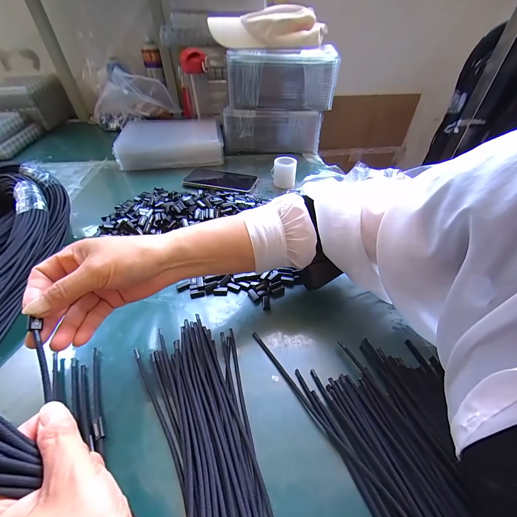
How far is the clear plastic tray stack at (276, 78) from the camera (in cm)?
62.7
